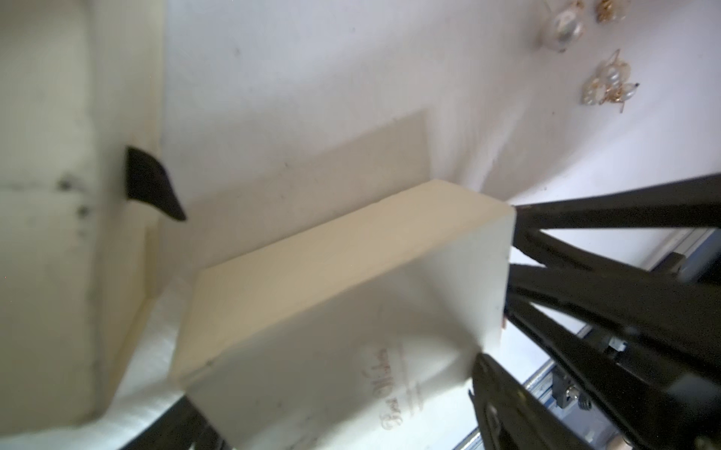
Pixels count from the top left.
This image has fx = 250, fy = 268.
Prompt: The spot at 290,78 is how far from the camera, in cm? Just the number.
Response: 6.8

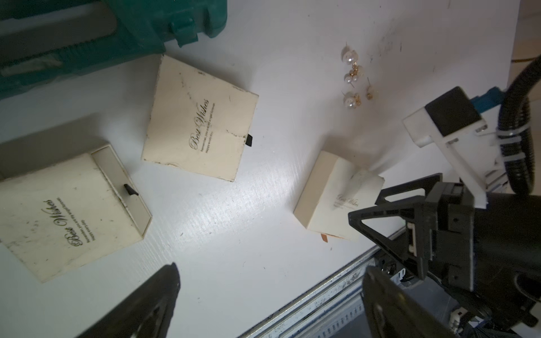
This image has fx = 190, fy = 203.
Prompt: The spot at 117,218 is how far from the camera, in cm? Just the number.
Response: 15.1

